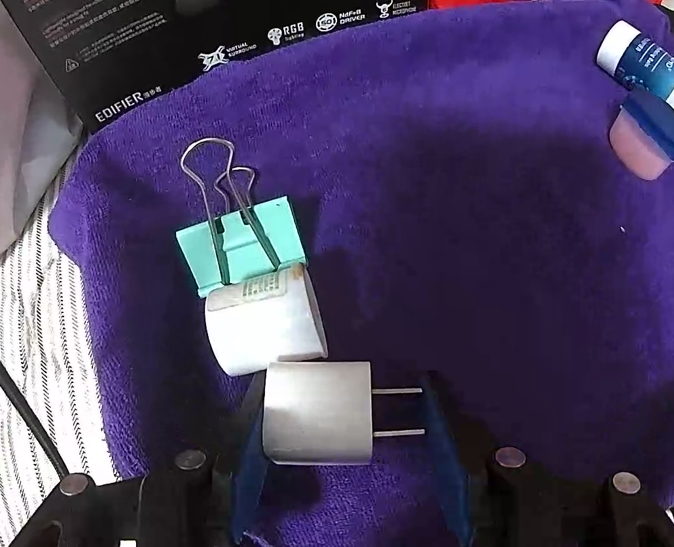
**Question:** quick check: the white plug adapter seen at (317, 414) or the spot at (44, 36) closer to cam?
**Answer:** The white plug adapter seen at (317, 414).

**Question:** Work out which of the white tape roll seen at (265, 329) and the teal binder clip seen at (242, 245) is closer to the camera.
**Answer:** The white tape roll.

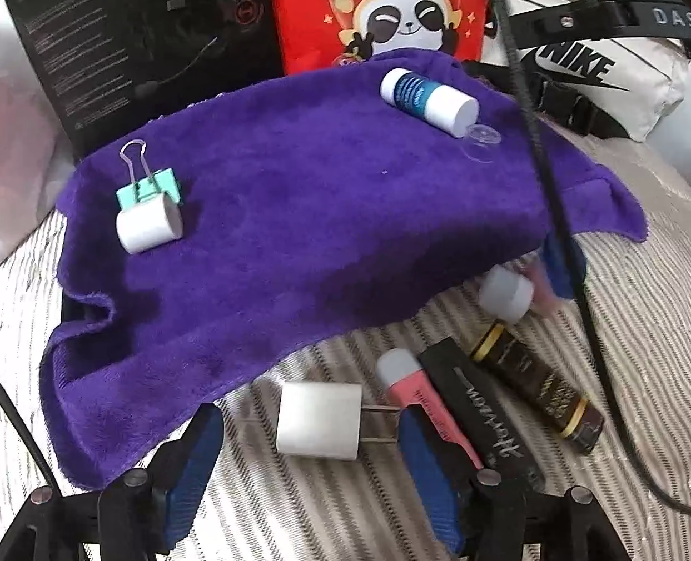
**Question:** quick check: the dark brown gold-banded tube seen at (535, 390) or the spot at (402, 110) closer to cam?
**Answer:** The dark brown gold-banded tube seen at (535, 390).

